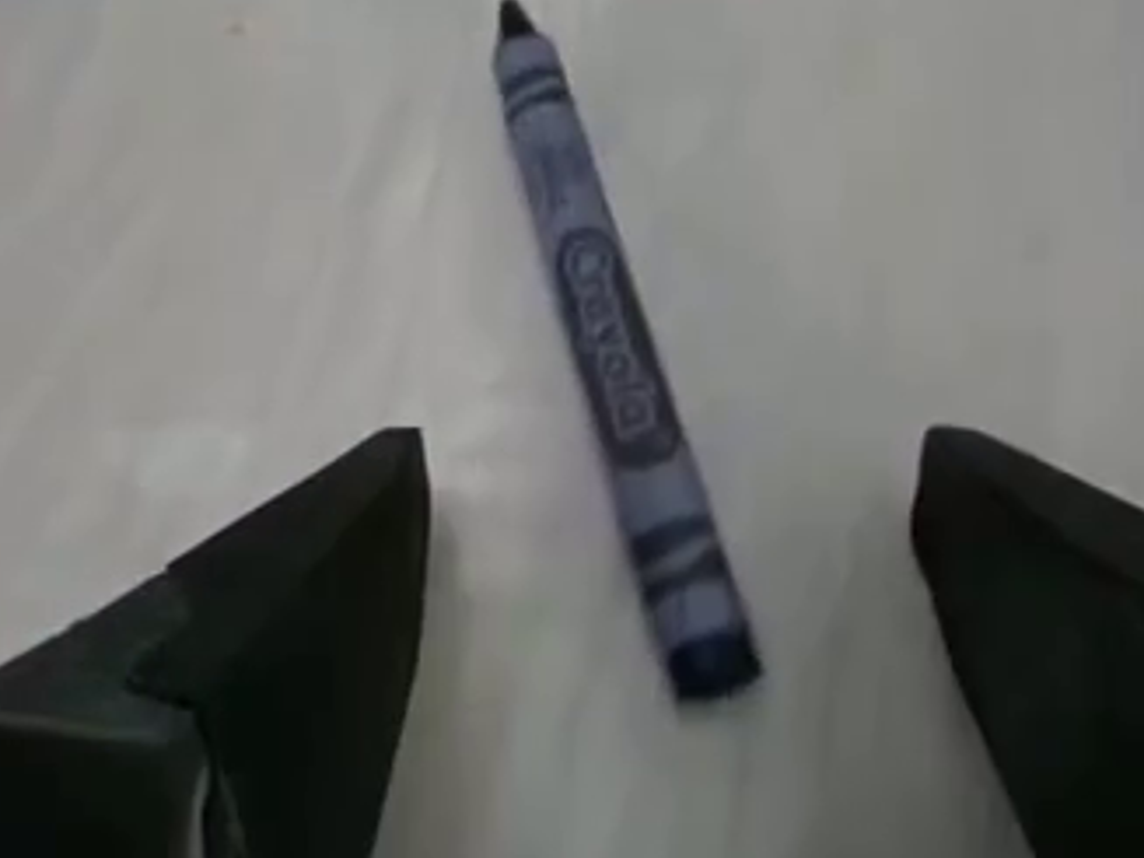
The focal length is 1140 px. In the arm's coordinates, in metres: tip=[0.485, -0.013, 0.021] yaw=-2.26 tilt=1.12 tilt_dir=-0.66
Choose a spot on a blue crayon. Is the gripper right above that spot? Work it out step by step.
Blue crayon: pixel (694, 607)
Where the gripper would land: (673, 530)
Gap right in the image ≈ 0.002 m
Gap up in the image ≈ -0.007 m
Image right, in the arm's axes = (cos(yaw), sin(yaw)) = (cos(-2.26), sin(-2.26)) = (-0.636, -0.772)
Image up, in the arm's axes = (-sin(yaw), cos(yaw)) = (0.772, -0.636)
Move = gap right × image right + gap up × image up = 0.002 × (-0.636, -0.772) + (-0.007) × (0.772, -0.636) = (-0.007, 0.003) m
Target = tip + move = (0.485, -0.013) + (-0.007, 0.003) = (0.478, -0.010) m
Length of the move = √((-0.007)² + 0.003²) = 0.008 m
Lined up (within 0.02 m)? 0.008 < 0.02, so yes
